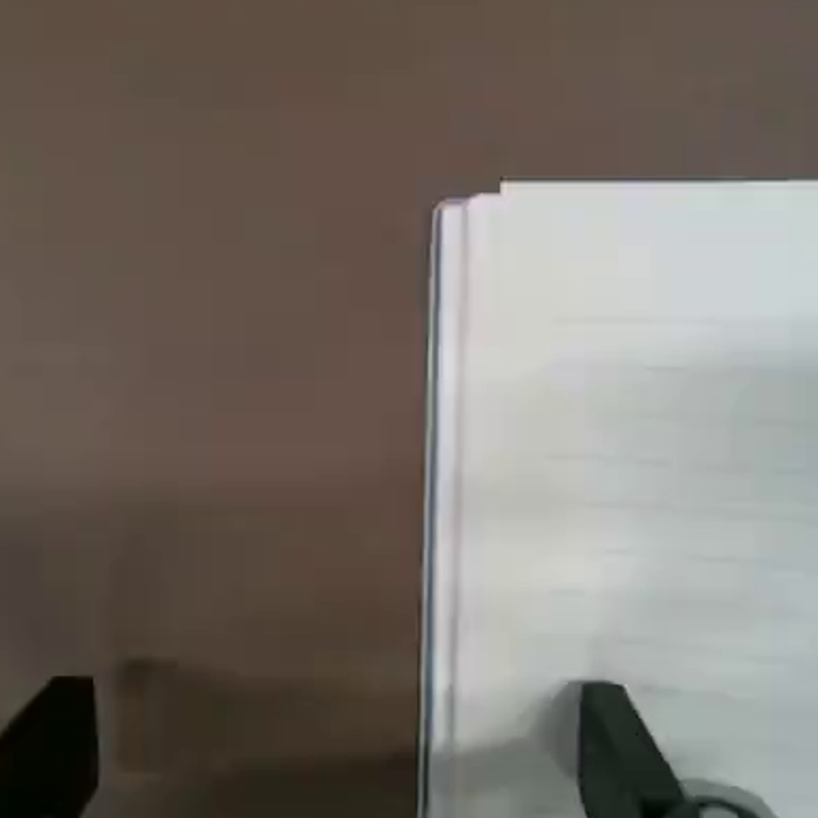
**Question:** Could you tell me the side and height adjustment to line the gripper up with the notebook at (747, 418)?
**Answer:** right 70 mm, then up 54 mm

**Question:** Where along the depth axis is the notebook, counting from the camera?
**Answer:** 139 mm

